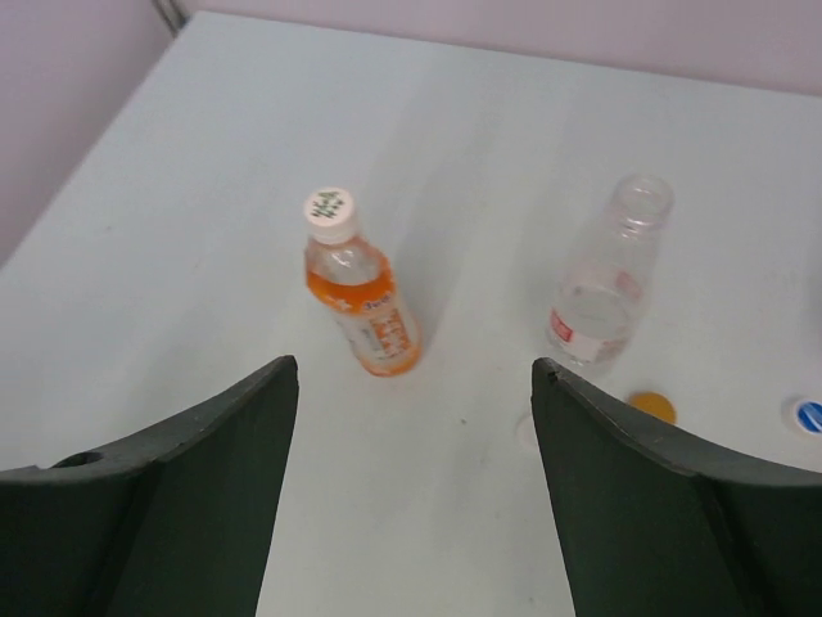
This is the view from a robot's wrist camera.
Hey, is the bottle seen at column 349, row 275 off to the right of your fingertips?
No

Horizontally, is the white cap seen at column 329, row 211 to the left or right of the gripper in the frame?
left

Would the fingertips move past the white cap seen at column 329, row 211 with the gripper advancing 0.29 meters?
Yes

